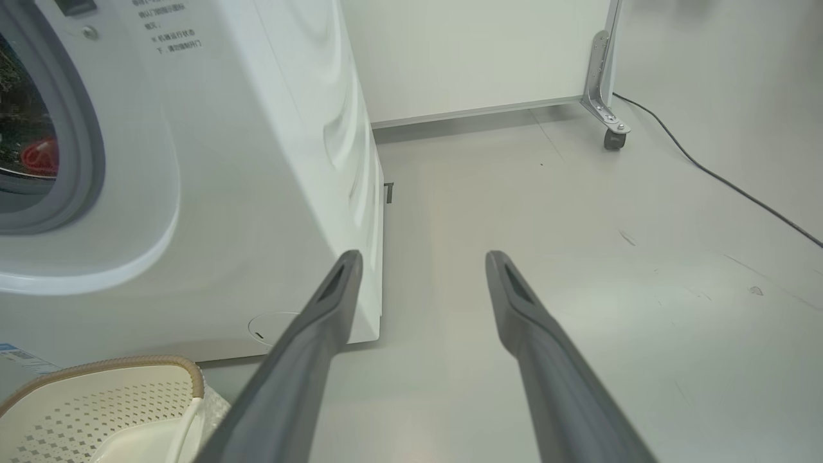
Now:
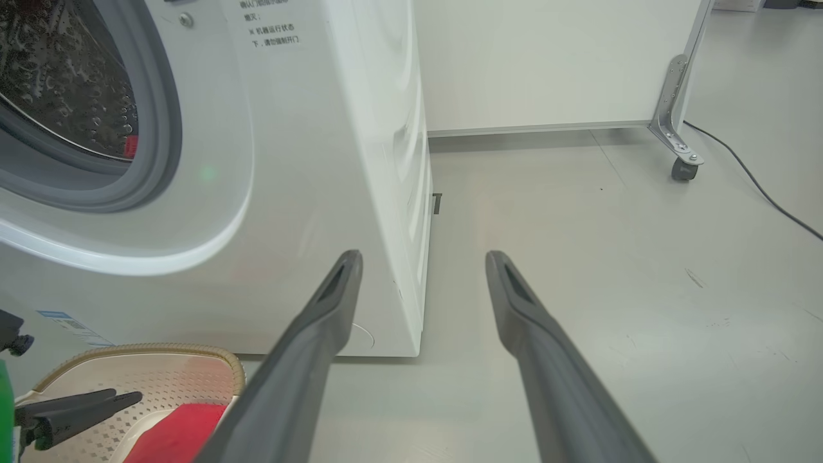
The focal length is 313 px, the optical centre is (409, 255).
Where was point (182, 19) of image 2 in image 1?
[86, 32]
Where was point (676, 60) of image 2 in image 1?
[599, 36]
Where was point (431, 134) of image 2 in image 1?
[375, 125]
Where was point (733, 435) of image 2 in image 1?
[666, 373]
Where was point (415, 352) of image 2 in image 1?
[375, 336]
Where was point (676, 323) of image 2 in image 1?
[611, 281]
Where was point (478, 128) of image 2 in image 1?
[421, 114]
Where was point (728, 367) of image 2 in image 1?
[658, 314]
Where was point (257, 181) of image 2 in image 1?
[185, 185]
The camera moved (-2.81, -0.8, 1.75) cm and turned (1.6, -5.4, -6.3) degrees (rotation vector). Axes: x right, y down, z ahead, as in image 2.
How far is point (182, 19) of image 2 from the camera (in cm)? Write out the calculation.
In image 1: (86, 32)
Lens distortion: too large to triangulate
Estimated depth ≈ 19.2 cm
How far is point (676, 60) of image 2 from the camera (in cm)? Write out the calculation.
In image 1: (599, 36)
Lens distortion: too large to triangulate
Estimated depth ≈ 65.4 cm
